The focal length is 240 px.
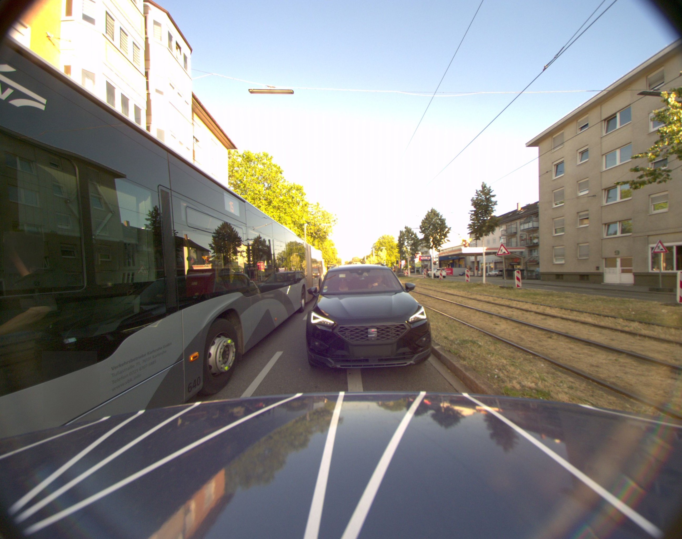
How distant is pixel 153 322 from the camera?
6.74ft

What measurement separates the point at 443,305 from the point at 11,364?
1079cm

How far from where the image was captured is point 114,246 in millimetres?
1801

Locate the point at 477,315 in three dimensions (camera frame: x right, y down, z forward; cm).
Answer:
(449, 144, 795)

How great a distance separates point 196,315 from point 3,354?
4.54 ft

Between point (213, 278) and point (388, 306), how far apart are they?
439 centimetres

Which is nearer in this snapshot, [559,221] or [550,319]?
[550,319]

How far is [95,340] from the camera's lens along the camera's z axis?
172 cm

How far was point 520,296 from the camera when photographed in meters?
12.4

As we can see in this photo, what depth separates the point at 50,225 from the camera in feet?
4.51

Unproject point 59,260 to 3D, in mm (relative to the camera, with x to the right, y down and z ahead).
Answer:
(-1766, -74, 1493)

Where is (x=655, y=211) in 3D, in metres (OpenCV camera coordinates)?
(20.60, -4.01, 15.77)

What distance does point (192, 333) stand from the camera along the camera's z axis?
2.56 m

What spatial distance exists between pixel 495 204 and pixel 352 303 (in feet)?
56.3

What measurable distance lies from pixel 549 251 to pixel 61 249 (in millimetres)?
31451

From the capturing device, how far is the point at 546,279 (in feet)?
79.2

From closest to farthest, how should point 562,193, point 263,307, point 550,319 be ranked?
point 263,307 → point 550,319 → point 562,193

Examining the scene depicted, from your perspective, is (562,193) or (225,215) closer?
(225,215)

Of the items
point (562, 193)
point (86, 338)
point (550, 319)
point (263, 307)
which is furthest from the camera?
point (562, 193)

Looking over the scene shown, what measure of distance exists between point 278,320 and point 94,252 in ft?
13.8

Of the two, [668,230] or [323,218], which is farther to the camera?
[323,218]

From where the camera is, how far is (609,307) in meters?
8.61

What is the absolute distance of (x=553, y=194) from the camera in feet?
76.0
